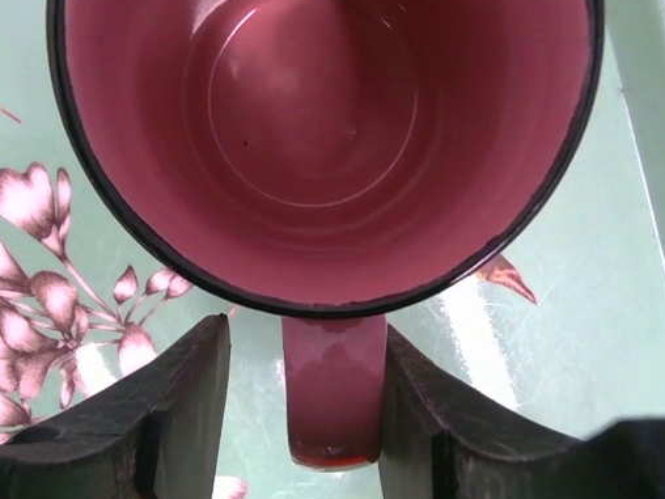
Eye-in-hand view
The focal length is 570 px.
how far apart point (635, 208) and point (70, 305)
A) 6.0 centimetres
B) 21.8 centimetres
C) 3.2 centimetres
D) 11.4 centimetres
B
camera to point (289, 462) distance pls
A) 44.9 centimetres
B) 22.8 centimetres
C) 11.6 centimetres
B
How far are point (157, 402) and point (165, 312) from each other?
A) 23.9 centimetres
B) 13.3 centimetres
B
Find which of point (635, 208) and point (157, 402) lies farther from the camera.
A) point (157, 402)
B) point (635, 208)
B
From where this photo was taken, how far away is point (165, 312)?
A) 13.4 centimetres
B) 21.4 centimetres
B
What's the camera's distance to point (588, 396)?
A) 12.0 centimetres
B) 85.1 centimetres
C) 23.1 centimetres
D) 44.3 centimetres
C
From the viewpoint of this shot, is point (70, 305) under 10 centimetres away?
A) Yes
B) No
B
